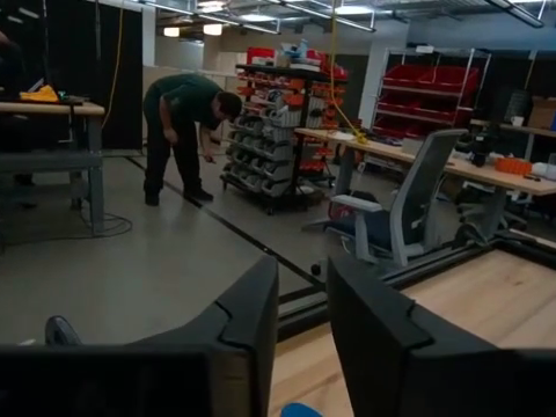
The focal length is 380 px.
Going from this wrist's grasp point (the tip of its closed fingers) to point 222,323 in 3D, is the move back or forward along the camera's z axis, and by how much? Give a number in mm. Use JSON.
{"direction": "back", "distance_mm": 45}

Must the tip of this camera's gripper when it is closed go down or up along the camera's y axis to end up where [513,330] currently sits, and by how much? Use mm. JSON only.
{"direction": "down", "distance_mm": 128}

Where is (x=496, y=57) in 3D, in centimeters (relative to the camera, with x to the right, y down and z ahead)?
(214.9, -148.9, 368.8)

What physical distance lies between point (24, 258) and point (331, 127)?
236.7 centimetres

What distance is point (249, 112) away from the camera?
339.7 centimetres

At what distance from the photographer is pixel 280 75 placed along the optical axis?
9.875 ft

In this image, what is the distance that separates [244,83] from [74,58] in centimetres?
176.4

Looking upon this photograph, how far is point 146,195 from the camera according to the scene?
3.028 m

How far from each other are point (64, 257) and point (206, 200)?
1340 mm

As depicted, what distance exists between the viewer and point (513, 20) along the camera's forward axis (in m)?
4.435

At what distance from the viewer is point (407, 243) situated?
176.0 centimetres

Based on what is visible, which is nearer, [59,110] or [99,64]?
[59,110]

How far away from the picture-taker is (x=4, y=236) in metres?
2.256

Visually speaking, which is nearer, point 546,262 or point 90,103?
point 546,262

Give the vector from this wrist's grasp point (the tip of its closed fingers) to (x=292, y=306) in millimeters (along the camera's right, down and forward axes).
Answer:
(7, 92, 318)

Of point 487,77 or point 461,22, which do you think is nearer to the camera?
point 487,77

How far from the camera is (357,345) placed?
0.080 metres

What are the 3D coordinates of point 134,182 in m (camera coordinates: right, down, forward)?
(-1.364, -0.248, 3.552)

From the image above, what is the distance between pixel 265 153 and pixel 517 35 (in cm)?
355.1

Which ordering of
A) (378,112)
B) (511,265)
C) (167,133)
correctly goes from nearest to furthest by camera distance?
1. (511,265)
2. (167,133)
3. (378,112)

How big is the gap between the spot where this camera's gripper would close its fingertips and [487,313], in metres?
0.472

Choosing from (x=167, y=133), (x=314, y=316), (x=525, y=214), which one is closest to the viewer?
(x=314, y=316)

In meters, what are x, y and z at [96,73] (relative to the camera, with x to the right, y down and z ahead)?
(-1.877, -1.396, 3.844)

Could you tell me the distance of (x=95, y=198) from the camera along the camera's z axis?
2.450 meters

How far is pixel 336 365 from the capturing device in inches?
13.39

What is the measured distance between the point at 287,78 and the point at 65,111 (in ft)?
5.328

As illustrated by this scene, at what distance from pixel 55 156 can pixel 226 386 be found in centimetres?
256.7
